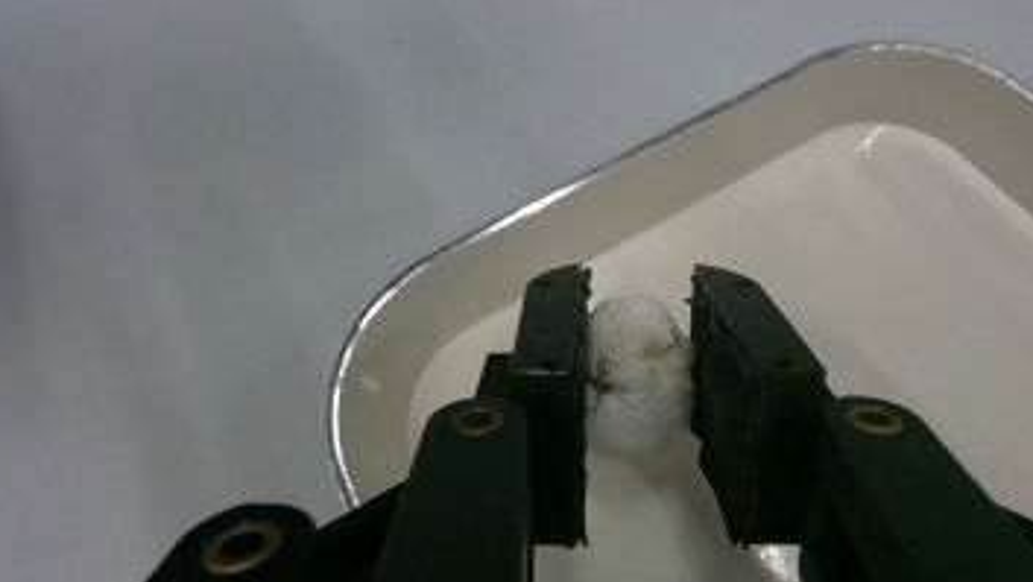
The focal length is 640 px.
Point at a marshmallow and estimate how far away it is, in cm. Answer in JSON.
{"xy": [639, 375], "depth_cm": 8.5}
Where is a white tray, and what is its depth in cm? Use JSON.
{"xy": [405, 311], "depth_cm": 11.6}
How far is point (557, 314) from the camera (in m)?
0.085
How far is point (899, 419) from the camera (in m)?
0.067
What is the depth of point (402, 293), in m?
0.114
